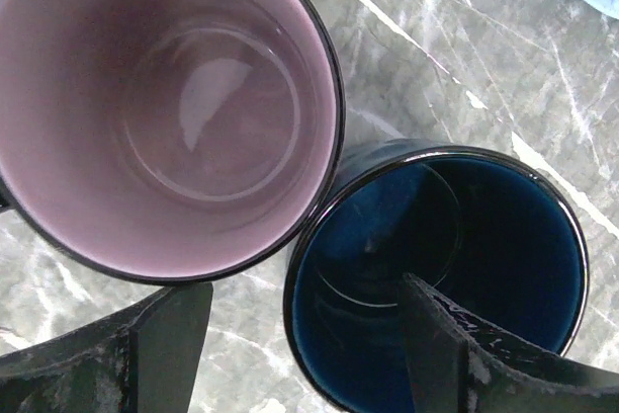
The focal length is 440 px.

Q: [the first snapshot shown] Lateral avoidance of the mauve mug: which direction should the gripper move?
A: Right.
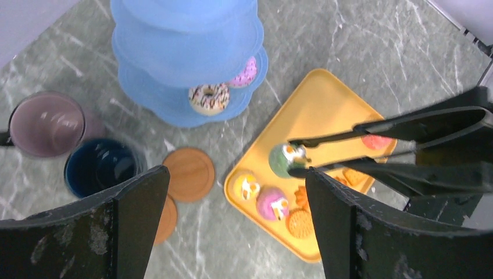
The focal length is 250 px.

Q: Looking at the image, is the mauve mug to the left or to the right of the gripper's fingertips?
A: Left.
